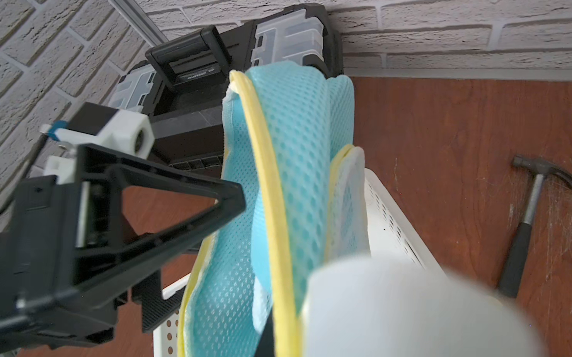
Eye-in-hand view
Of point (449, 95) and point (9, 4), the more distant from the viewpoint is point (9, 4).
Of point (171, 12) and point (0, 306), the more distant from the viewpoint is point (171, 12).
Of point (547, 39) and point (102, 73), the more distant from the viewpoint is point (102, 73).
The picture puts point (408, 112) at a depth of 0.421 m.
